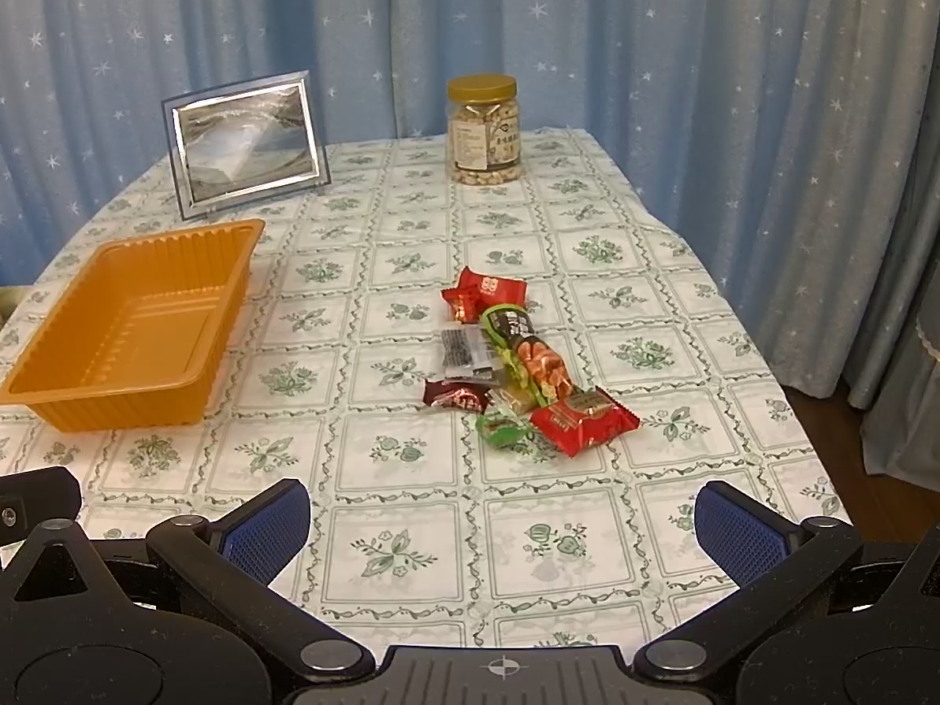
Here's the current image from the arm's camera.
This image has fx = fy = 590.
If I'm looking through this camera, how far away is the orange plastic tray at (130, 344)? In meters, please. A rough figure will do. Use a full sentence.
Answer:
The estimated depth of the orange plastic tray at (130, 344) from the camera is 0.51 m.
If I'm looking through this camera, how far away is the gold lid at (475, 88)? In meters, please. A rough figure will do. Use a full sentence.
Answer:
The estimated depth of the gold lid at (475, 88) from the camera is 0.71 m.
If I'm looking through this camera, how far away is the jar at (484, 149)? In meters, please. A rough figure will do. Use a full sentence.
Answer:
The estimated depth of the jar at (484, 149) from the camera is 0.74 m.
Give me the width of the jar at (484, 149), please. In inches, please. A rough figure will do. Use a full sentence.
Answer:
The breadth of the jar at (484, 149) is about 4 in.
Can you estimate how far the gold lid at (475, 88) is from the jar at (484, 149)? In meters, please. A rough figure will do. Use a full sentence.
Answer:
Measured in 3D, the distance from the jar at (484, 149) to the gold lid at (475, 88) is 0.08 m.
